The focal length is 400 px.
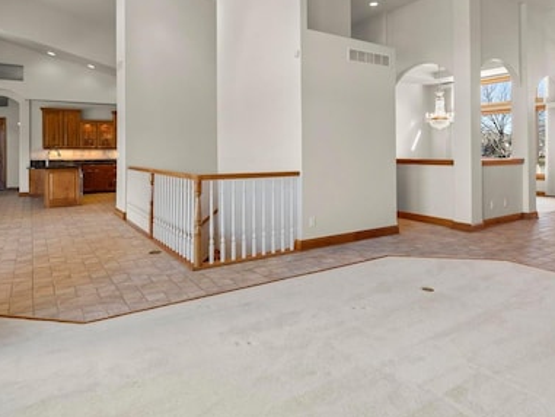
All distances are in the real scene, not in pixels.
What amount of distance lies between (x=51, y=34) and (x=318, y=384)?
11565 mm

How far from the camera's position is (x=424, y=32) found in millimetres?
6530

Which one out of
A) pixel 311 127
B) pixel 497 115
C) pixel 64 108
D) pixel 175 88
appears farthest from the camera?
pixel 64 108

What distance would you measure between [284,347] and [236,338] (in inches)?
13.6

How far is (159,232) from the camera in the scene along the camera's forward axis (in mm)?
5634

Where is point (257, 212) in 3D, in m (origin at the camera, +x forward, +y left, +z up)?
(5.24, 0.23, -0.03)

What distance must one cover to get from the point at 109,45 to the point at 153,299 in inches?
384

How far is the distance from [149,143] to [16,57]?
22.1ft

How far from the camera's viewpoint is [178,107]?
8359 millimetres

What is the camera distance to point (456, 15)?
5877mm

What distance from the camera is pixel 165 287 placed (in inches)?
151

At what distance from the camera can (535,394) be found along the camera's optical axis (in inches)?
78.8

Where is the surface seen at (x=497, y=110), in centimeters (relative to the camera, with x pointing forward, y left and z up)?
(1069, -627, 280)

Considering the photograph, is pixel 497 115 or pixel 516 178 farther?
pixel 497 115

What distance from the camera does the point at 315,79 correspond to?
4.93 meters

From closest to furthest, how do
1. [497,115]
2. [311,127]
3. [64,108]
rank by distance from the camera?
1. [311,127]
2. [497,115]
3. [64,108]

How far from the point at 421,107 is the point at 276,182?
7.56 meters

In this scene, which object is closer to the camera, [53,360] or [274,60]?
[53,360]

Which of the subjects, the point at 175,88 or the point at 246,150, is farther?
the point at 175,88

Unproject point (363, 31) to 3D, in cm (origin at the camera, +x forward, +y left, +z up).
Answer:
(794, -180, 369)

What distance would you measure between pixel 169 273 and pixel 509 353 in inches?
123

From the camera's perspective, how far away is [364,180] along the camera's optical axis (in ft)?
18.0

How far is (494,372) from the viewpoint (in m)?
2.22
